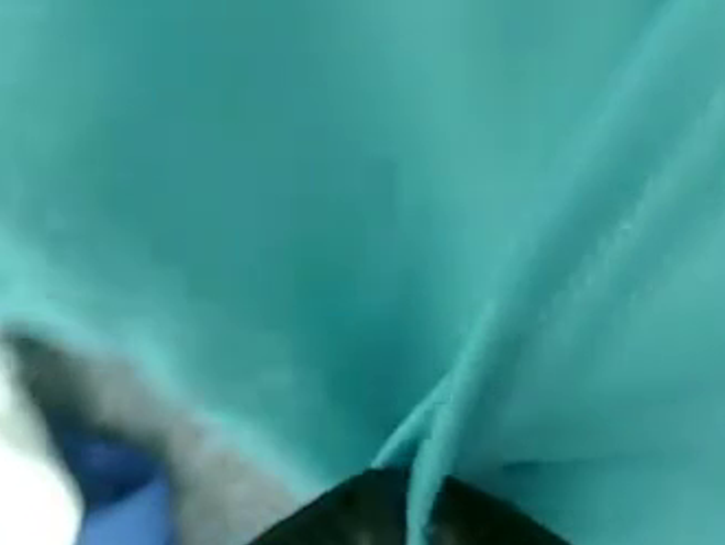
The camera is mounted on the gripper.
[request] So how far is the spot at pixel x=662, y=97 from the teal shirt at x=644, y=181 (cm)?
[reply] ~1.0 cm
[request] So how far is the spot at pixel x=398, y=62 from the spot at pixel x=710, y=409 (cm)?
[reply] ~5.9 cm
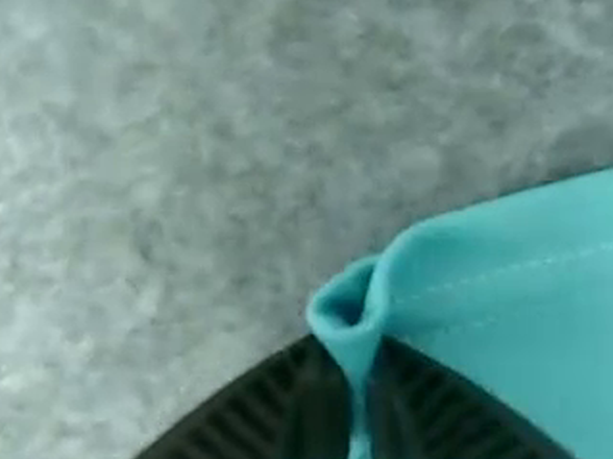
[request] So how far is the spot at pixel x=492, y=210 from the spot at pixel x=594, y=116 (cm)?
[reply] ~2.0 cm
[request] So how far is the spot at pixel x=246, y=202 from the spot at pixel x=498, y=292 (cm)?
[reply] ~4.0 cm
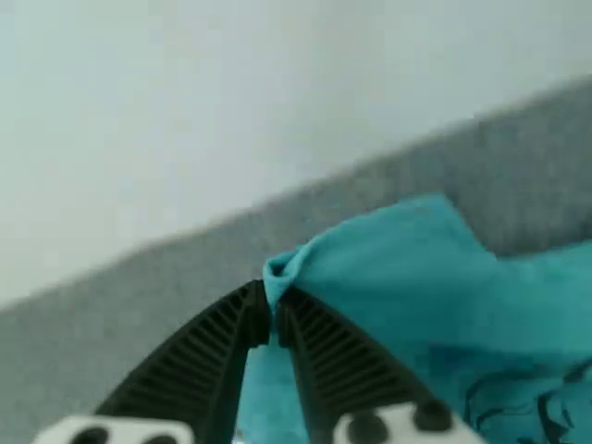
[request] So how far is the pale wall at x=186, y=111 from the spot at pixel x=328, y=166 (cm)?
[reply] ~11.8 cm
[request] So how far is the spot at pixel x=55, y=377 from the spot at pixel x=8, y=28 (cm)?
[reply] ~22.6 cm
